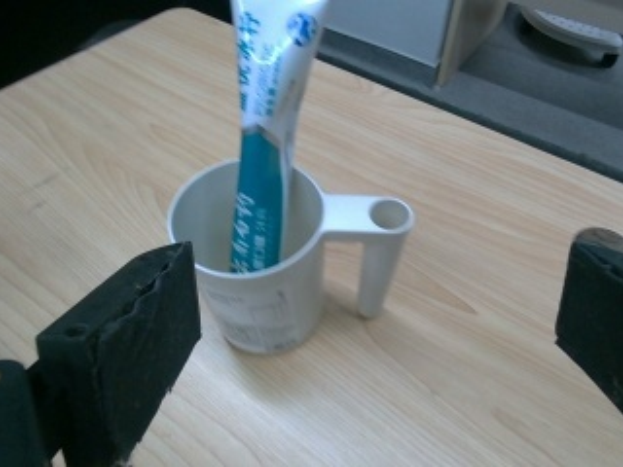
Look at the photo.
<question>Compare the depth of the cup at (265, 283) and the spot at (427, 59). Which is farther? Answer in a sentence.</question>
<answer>Comparing how far the cup at (265, 283) and the spot at (427, 59) are from the camera, the farther is the spot at (427, 59).</answer>
